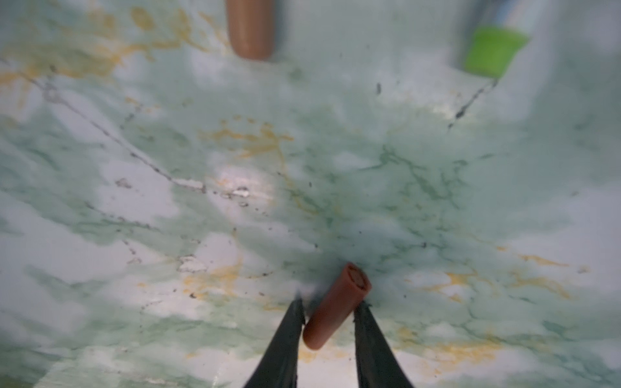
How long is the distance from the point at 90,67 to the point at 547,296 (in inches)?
6.73

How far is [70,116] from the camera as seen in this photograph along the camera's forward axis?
65 millimetres

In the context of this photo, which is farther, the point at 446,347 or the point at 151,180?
the point at 446,347

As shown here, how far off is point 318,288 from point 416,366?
71 millimetres

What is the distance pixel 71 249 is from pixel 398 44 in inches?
5.43

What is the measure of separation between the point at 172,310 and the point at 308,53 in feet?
0.391

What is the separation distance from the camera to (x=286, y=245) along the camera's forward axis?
0.082 metres

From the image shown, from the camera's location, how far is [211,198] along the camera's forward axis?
0.074 meters

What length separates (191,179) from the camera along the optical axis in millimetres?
72

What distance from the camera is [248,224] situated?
0.078 meters

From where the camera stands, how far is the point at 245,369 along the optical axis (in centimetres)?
12.1

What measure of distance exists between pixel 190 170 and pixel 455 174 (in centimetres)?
8.4

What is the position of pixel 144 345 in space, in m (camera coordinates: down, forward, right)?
(0.078, 0.115, -0.098)

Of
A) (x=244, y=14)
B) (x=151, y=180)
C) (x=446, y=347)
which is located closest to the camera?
(x=244, y=14)

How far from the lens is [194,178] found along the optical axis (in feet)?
0.235

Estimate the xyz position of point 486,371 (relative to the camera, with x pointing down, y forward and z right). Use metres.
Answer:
(0.089, 0.111, 0.081)

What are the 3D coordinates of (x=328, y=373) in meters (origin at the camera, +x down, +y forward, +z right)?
(0.094, 0.118, 0.000)

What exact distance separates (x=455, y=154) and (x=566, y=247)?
56 millimetres

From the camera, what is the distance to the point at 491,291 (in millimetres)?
87

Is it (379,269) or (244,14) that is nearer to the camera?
(244,14)

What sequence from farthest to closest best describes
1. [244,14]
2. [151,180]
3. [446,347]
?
[446,347], [151,180], [244,14]

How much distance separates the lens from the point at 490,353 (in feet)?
0.343

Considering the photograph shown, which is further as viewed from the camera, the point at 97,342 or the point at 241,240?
the point at 97,342
